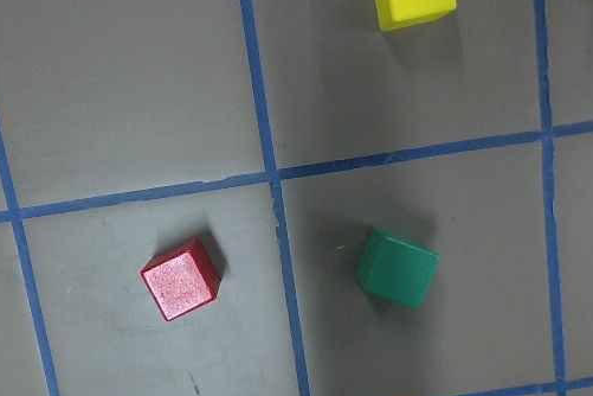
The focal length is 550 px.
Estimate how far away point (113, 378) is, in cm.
53.1
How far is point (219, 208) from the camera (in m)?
0.50
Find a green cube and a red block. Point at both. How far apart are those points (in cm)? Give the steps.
Green cube: at (397, 267), depth ≈ 46.0 cm
Red block: at (181, 276), depth ≈ 46.1 cm
Difference in the image plane ≈ 18.1 cm
Depth difference = 46.1 − 46.0 = 0.1 cm
Straight-line distance = √(difference in the image plane² + depth difference²) = √(18.1² + 0.1²) = 18.1 cm
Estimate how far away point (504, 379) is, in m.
0.52
